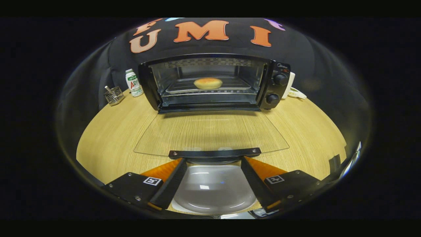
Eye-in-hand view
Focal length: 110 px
### Depth estimate for the door handle located at (214, 153), please. Use centimetres. Answer in a sentence.
From where the picture was taken, the door handle located at (214, 153) is about 15.7cm away.

### Compute the depth of the white plate located at (214, 191) in camera coordinates. Use centimetres. Answer in a sentence.
The range from the camera to the white plate located at (214, 191) is 13.7cm.

### How far off is point (288, 107) from whoever took this picture? Use centimetres. Answer in a sentence.
The camera depth at point (288, 107) is 34.4cm.

### Depth to the toaster oven located at (271, 83), please. Use centimetres. Answer in a sentence.
The toaster oven located at (271, 83) lies at roughly 21.3cm from the camera.

### Which is farther from the spot the photo was taken from, point (289, 177) or point (129, 162)? Answer in a sentence.
Of point (289, 177) and point (129, 162), the one farther from the camera is point (129, 162).

